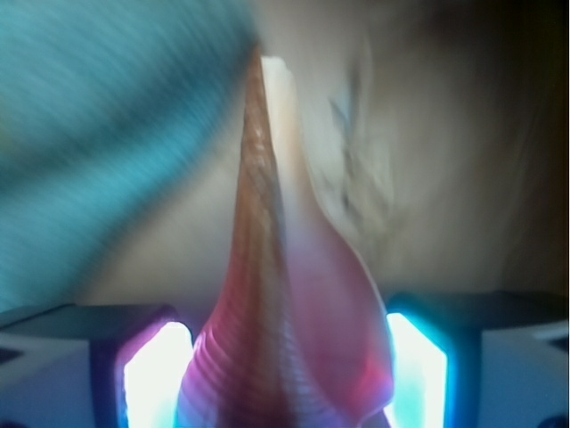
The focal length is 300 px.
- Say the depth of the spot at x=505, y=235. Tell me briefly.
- The camera is separated from the spot at x=505, y=235 by 10.4 cm.
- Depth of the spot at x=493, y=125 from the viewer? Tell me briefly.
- Along the camera's viewing axis, the spot at x=493, y=125 is 10.3 cm out.
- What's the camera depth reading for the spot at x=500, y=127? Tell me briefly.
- The spot at x=500, y=127 sits 10.4 cm from the camera.
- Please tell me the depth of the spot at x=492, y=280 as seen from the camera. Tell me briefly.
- The camera is separated from the spot at x=492, y=280 by 10.3 cm.
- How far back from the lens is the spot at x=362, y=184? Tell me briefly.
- The camera sees the spot at x=362, y=184 at a depth of 10.0 cm.
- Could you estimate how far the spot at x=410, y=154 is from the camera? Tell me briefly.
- The distance between the lens and the spot at x=410, y=154 is 10.1 cm.
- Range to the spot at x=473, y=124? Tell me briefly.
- The spot at x=473, y=124 sits 10.3 cm from the camera.
